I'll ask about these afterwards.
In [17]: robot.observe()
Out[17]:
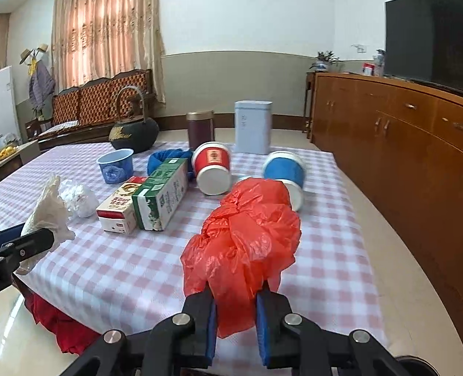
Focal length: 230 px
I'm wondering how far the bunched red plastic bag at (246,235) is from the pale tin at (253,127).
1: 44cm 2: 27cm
1
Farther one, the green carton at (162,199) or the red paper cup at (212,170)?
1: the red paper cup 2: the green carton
1
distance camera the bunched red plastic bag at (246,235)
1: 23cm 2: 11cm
2
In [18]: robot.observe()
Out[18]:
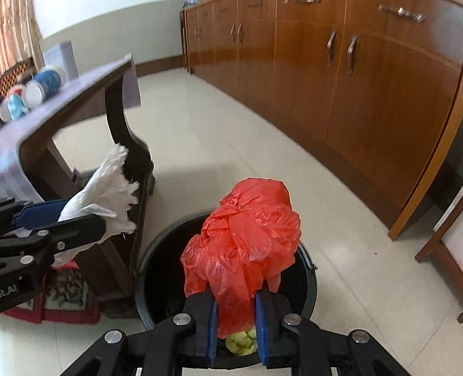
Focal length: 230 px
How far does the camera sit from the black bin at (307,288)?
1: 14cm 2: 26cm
2
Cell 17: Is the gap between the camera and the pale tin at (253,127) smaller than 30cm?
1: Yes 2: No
2
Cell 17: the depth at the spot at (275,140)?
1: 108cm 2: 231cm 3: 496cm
2
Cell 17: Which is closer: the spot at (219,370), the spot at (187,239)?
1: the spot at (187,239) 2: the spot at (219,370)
2
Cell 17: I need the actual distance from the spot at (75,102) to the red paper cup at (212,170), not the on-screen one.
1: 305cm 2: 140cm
1
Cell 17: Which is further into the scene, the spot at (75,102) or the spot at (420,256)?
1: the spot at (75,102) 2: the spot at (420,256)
1
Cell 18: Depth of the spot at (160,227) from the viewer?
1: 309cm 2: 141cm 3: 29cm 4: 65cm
4
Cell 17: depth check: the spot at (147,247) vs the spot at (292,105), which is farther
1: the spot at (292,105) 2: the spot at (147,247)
1
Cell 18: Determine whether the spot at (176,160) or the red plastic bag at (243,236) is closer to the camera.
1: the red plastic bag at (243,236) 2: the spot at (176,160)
1
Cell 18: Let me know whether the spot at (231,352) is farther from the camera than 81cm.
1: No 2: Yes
1
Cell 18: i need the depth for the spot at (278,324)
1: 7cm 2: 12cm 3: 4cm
1
